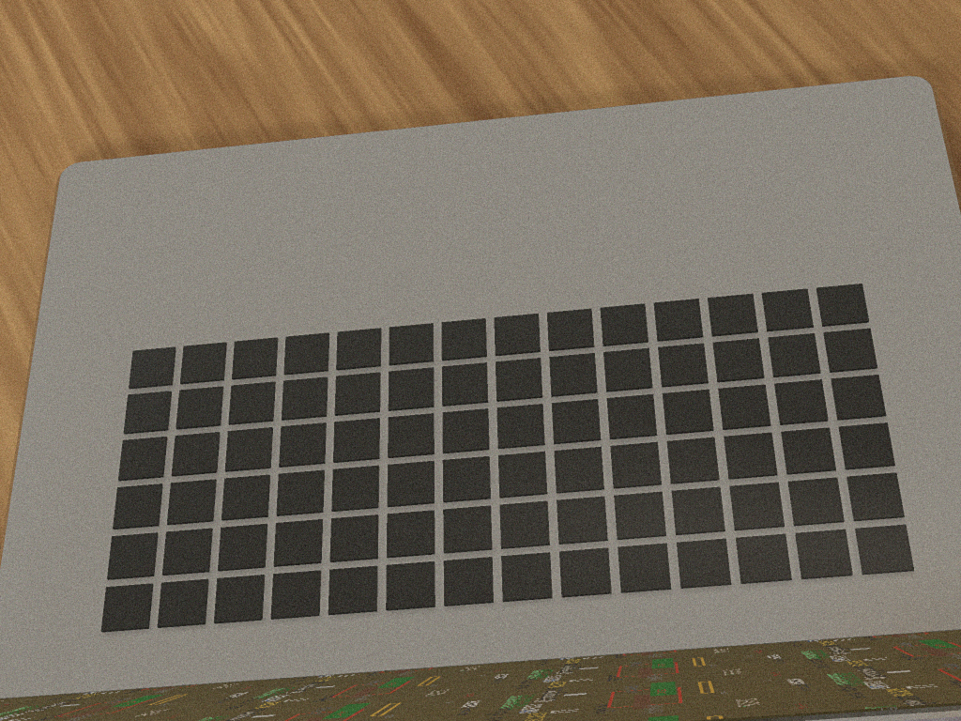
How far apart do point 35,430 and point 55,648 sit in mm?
87

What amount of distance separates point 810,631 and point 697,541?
46 mm

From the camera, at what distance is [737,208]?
2.012ft

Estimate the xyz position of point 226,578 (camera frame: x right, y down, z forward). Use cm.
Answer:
(-8.4, 7.2, 55.6)

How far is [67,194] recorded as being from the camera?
2.166 feet

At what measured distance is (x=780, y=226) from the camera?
0.606 meters

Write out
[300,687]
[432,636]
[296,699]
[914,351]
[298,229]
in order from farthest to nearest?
1. [298,229]
2. [914,351]
3. [432,636]
4. [300,687]
5. [296,699]

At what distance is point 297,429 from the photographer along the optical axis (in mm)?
585

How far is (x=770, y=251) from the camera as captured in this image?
1.972 ft

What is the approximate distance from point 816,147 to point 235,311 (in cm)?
22.4

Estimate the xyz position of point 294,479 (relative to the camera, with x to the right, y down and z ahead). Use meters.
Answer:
(-0.064, 0.041, 0.574)

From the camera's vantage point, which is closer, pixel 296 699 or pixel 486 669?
pixel 296 699

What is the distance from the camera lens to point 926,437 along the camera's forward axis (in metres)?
0.552

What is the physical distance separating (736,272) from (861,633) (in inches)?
5.63

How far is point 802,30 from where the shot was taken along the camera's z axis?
2.211 ft

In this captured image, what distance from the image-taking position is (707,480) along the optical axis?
553 mm

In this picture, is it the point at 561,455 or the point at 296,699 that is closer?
the point at 296,699
